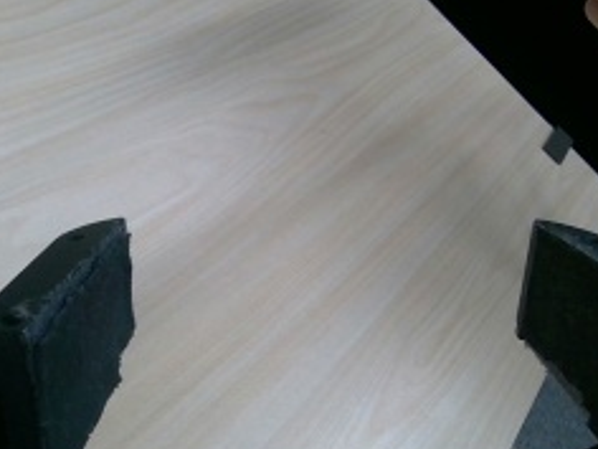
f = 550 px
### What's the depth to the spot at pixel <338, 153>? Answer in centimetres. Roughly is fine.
36 cm

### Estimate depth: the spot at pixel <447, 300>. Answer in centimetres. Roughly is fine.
34 cm

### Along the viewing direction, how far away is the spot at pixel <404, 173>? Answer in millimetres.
383 mm

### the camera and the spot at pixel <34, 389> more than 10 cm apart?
no

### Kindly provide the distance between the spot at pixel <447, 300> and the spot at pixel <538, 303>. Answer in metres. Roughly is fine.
0.26 m

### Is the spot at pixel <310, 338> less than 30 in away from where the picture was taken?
yes

